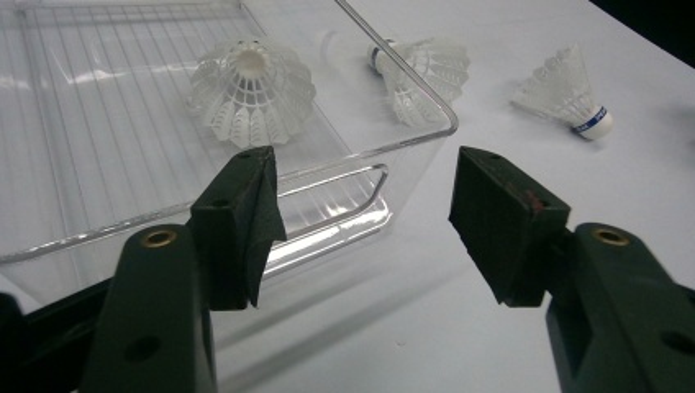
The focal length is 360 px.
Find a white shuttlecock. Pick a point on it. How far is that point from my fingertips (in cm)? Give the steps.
Where the fingertips would meet: pixel (363, 181), depth ≈ 10.8 cm
White shuttlecock: pixel (254, 90), depth ≈ 22.6 cm
Forward = object depth - fingertip depth = 22.6 - 10.8 = 11.8 cm
Right of the fingertips ≈ -6.4 cm
Down from the fingertips ≈ -6.3 cm
Straight-line distance = √(forward² + right² + down²) = √(11.8² + (-6.4)² + (-6.3)²) = 14.8 cm
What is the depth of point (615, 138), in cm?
32.2
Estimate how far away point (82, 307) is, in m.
0.068
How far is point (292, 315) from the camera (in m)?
0.161
